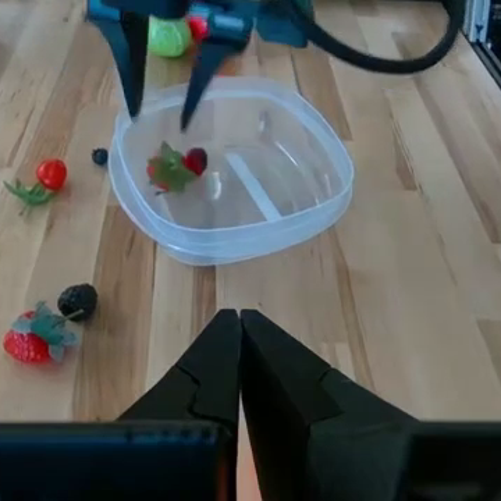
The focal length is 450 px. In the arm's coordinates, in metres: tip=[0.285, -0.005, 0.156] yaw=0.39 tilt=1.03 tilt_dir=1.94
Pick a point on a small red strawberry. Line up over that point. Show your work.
Small red strawberry: pixel (196, 157)
Where the gripper would land: (215, 490)
Error right in the image: about -0.013 m
Error up in the image: about 0.247 m
Image right, in the arm's axes = (cos(yaw), sin(yaw)) = (cos(0.39), sin(0.39)) = (0.925, 0.380)
Image up, in the arm's axes = (-sin(yaw), cos(yaw)) = (-0.380, 0.925)
Move = error right * image right + error up * image up = -0.013 * (0.925, 0.380) + 0.247 * (-0.380, 0.925) = (-0.106, 0.224) m
Goal = tip + move = (0.285, -0.005) + (-0.106, 0.224) = (0.179, 0.219) m
Length of the move = sqrt((-0.106)^2 + 0.224^2) = 0.248 m
Lined up before moving (within 0.02 m)? 0.248 >= 0.02, so no
